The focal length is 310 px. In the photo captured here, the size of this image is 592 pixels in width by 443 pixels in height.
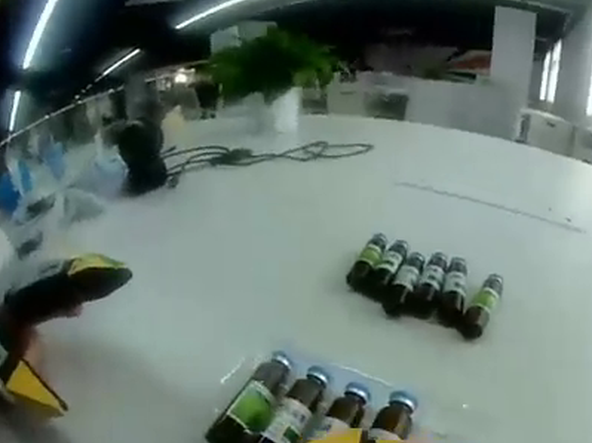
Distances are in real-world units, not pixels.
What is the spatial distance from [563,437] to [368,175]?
43.9cm

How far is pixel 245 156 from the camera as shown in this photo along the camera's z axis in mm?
644

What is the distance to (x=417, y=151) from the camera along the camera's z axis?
61.2cm

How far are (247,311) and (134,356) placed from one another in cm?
10.1

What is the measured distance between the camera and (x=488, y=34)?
340.7cm

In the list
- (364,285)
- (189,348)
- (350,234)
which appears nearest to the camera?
(189,348)

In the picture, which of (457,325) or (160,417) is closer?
(160,417)

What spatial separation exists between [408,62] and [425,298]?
194.02 inches

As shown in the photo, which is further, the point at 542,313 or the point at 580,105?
the point at 580,105

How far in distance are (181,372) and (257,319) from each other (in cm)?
7.1

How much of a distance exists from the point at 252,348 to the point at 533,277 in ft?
0.829

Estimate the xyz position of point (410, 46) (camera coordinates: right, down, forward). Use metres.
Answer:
(1.499, -2.767, 4.068)

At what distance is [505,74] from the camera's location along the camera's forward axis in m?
3.321

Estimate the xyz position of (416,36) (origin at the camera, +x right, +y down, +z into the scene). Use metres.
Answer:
(1.555, -2.928, 3.962)

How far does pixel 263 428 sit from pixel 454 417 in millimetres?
105

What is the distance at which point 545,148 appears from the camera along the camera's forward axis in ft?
6.627

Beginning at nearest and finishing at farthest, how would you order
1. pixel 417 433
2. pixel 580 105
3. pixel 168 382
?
pixel 417 433
pixel 168 382
pixel 580 105

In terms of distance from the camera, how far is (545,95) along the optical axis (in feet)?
9.944

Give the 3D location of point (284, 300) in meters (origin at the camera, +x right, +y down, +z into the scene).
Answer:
(-0.010, 0.061, 0.243)

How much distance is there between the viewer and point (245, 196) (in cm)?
46.1

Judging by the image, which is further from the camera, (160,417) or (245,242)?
(245,242)

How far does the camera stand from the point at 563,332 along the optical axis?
162mm

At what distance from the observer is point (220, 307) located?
245 mm
